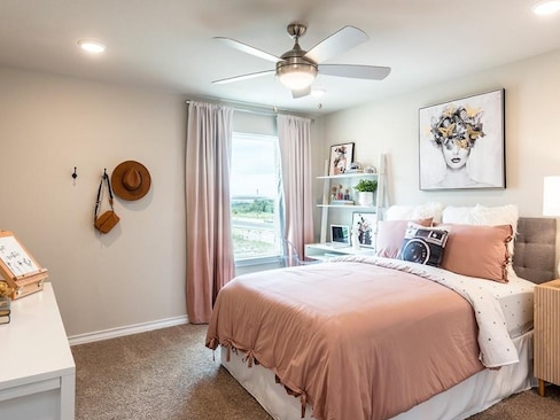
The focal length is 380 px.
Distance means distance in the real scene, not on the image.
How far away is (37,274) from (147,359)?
1.37 m

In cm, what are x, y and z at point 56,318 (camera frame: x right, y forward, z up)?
(-96, 166, -47)

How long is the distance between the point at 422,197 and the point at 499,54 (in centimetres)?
145

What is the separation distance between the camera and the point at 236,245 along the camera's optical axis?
451 cm

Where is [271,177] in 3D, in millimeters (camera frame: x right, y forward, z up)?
(-102, 4722, 411)

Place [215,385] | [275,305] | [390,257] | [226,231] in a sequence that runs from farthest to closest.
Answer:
[226,231]
[390,257]
[215,385]
[275,305]

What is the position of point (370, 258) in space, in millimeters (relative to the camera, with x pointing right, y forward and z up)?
(761, 3144, -409)

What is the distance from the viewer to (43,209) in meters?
3.38

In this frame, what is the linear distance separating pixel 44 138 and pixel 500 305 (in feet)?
12.6

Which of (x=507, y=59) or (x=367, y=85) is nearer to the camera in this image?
(x=507, y=59)

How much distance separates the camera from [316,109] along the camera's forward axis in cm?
476

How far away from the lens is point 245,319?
2.53 meters

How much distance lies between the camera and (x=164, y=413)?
7.76ft

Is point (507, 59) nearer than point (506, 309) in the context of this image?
No

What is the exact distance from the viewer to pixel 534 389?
2553mm

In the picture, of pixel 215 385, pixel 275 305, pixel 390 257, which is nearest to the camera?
pixel 275 305

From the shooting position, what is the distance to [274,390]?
2277 millimetres

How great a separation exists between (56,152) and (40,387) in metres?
2.82

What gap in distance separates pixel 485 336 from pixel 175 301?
9.80 feet

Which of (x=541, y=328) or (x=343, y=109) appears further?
(x=343, y=109)

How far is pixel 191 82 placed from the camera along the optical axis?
142 inches

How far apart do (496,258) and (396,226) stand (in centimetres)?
89

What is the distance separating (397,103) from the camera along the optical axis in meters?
4.03
